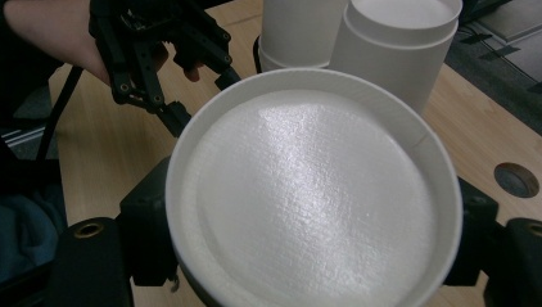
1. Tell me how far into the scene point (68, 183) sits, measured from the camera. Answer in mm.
364
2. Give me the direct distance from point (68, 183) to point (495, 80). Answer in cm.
164.5
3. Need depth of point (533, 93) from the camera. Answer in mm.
1247
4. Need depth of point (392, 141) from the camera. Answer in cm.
8.3
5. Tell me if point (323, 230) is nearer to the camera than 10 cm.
yes
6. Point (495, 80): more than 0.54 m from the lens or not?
yes
